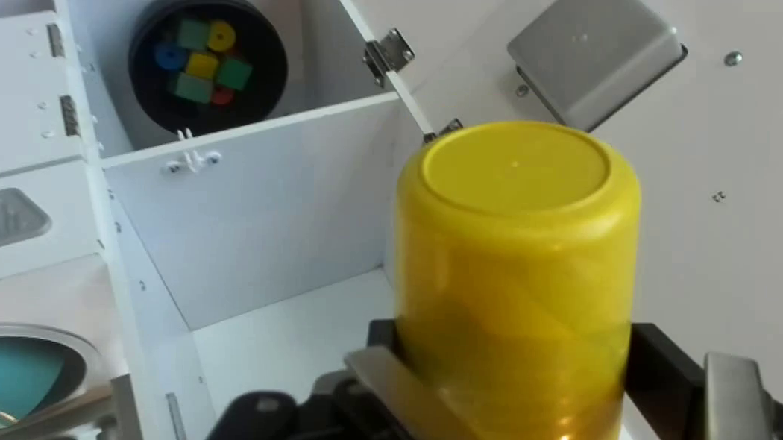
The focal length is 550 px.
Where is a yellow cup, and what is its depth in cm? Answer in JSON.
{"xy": [520, 196], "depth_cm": 11.7}
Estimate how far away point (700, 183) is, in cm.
33.9
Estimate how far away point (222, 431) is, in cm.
9.8
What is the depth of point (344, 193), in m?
0.54
